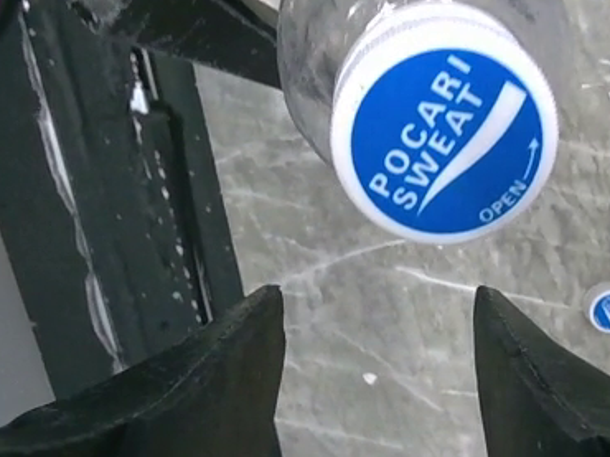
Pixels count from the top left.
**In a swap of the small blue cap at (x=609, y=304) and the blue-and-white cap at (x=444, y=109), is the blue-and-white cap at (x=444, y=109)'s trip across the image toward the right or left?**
right

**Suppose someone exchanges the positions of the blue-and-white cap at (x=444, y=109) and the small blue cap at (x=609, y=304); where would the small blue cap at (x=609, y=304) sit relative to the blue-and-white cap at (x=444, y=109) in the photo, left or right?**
left

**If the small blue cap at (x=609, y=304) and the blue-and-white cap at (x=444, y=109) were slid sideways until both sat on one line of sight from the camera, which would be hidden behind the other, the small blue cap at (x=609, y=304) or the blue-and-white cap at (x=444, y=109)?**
the small blue cap

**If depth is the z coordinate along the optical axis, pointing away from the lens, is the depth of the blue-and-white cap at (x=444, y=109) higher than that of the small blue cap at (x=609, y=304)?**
no

